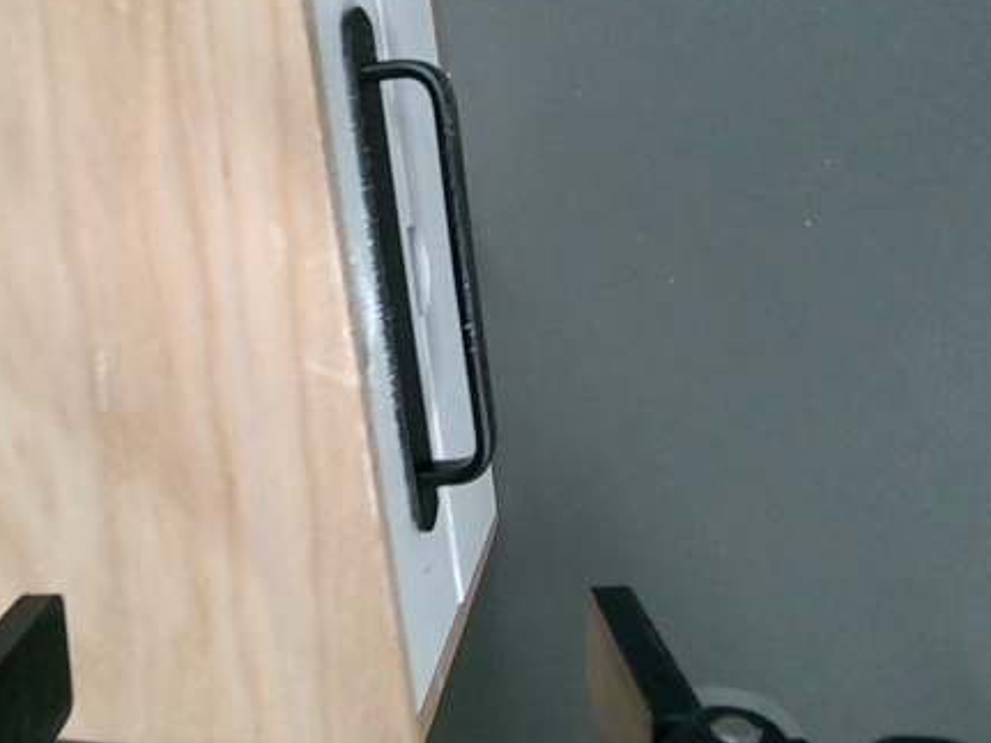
Relative to the gripper's current aim, how far over and up or down is the handle at (366, 70)? Reply in plain English.
Move 0.3 centimetres to the right and 13.5 centimetres up to align with the handle at (366, 70).

gripper pushed 30 centimetres where it points... still short of the handle at (366, 70)?
No.

